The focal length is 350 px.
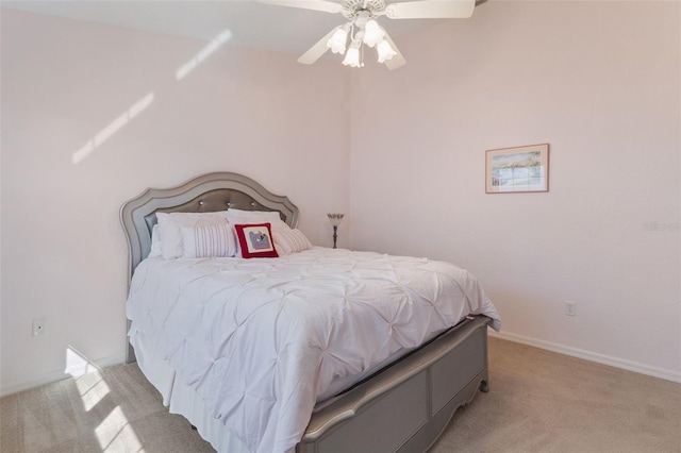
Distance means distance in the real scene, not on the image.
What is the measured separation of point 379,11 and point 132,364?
317cm

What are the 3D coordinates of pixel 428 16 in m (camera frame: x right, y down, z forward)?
(0.54, -1.30, 2.15)

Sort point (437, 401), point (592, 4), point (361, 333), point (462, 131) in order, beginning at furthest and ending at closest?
point (462, 131), point (592, 4), point (437, 401), point (361, 333)

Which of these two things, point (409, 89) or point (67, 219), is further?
point (409, 89)

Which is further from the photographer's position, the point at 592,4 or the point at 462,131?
the point at 462,131

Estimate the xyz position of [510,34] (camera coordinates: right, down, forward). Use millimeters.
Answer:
(1542, -1745, 3162)

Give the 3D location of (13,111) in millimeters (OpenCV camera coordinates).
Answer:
(-2294, -809, 2439)

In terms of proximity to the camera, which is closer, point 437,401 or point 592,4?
point 437,401

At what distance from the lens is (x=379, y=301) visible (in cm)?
159

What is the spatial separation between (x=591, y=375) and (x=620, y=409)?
46cm

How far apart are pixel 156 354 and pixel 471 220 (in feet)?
9.62

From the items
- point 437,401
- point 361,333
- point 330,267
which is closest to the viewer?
point 361,333

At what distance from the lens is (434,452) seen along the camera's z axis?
176cm

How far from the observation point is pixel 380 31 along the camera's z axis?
2051 mm

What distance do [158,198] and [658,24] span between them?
13.3ft

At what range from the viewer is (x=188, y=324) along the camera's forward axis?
5.94 feet

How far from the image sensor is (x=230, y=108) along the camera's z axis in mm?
3496

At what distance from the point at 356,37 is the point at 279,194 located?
2020 millimetres

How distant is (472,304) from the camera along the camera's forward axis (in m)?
2.22

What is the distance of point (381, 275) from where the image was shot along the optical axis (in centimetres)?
192

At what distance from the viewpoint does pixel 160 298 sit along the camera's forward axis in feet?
7.28

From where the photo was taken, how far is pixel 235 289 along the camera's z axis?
1.67 metres

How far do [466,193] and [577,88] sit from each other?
4.02ft
